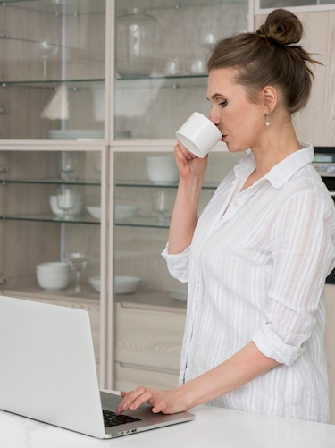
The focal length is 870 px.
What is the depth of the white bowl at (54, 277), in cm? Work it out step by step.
Edge pixels: (36, 275), (69, 275)
Actual span ≈ 14.3 cm
Apparent span = 69 - 36 = 33 px
Distance from the camera = focal length · actual span / apparent span = 870 · 14.3 / 33 = 377.0 cm
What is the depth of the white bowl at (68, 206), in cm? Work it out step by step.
Edge pixels: (49, 204), (82, 204)
Actual span ≈ 14.0 cm
Apparent span = 82 - 49 = 33 px
Distance from the camera = focal length · actual span / apparent span = 870 · 14.0 / 33 = 369.1 cm
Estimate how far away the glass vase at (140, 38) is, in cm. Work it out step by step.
Edge pixels: (136, 8), (136, 78)
Actual span ≈ 27.2 cm
Apparent span = 78 - 8 = 70 px
Distance from the camera = focal length · actual span / apparent span = 870 · 27.2 / 70 = 338.1 cm
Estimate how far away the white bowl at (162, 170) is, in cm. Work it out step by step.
Edge pixels: (146, 170), (177, 170)
Actual span ≈ 12.4 cm
Apparent span = 177 - 146 = 31 px
Distance from the camera = focal length · actual span / apparent span = 870 · 12.4 / 31 = 348.0 cm
